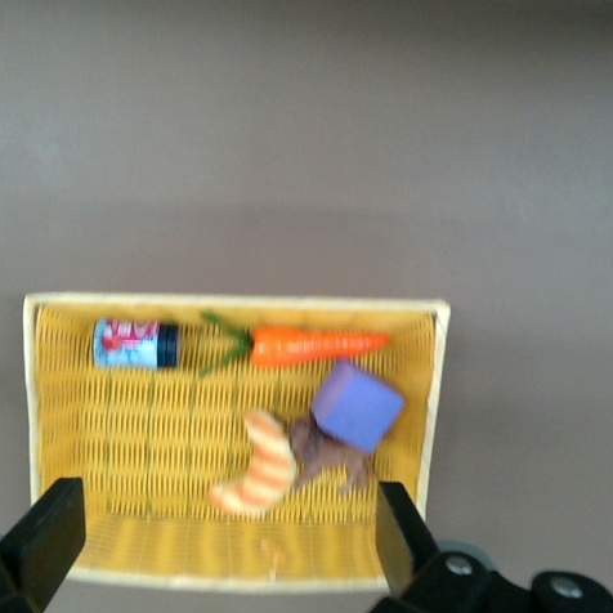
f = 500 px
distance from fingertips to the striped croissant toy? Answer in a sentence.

The gap is 366 mm.

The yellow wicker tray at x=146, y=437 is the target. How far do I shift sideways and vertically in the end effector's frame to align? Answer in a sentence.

Move 117 mm left and 117 mm down.

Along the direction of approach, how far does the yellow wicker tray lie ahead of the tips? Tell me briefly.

359 mm in the pointing direction.

